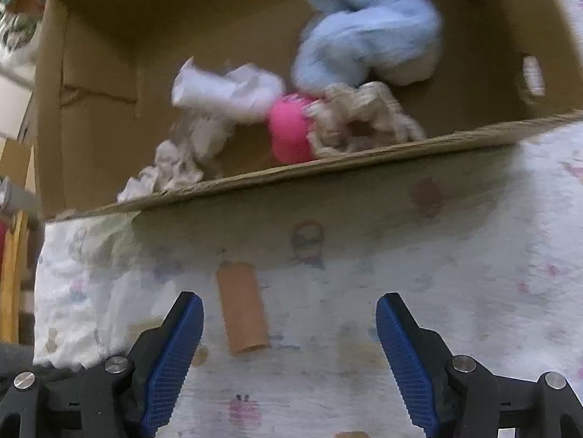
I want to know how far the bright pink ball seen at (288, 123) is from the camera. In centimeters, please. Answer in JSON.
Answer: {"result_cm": 16.5}
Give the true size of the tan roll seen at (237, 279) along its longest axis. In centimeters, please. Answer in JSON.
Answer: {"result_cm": 5.3}
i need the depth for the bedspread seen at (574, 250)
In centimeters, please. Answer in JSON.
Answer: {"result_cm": 11.3}
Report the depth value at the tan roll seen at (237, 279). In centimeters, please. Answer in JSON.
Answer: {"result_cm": 19.1}
